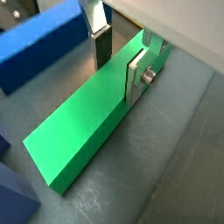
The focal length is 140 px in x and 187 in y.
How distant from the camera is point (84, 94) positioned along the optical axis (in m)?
0.146

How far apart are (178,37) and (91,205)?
0.126 meters

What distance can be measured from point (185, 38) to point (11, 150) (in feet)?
0.576

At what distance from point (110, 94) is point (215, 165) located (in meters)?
0.105

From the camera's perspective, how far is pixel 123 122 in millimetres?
169

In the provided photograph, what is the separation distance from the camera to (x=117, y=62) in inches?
6.58

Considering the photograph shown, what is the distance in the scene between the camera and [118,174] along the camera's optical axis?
144mm

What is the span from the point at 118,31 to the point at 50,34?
121mm

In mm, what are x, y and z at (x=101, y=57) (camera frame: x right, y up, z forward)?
(-9, 49, 164)

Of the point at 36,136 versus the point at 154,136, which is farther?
the point at 154,136

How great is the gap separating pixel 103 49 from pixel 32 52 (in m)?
0.094

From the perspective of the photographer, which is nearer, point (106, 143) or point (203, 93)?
point (106, 143)

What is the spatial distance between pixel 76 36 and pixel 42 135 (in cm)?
13.9

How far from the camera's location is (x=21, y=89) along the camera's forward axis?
183 mm

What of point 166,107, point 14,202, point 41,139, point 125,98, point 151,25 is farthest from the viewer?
point 166,107

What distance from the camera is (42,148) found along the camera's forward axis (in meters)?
0.120

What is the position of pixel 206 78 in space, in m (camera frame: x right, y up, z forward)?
(0.150, 0.039, 0.209)

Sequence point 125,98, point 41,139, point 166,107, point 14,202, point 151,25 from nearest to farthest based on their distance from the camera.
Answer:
point 151,25, point 14,202, point 41,139, point 125,98, point 166,107

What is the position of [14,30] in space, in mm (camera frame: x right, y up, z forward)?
(-124, 80, 177)

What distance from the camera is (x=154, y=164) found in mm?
150

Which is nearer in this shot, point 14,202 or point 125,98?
point 14,202

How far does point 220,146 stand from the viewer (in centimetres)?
12.2

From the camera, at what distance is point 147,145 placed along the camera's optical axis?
0.159m
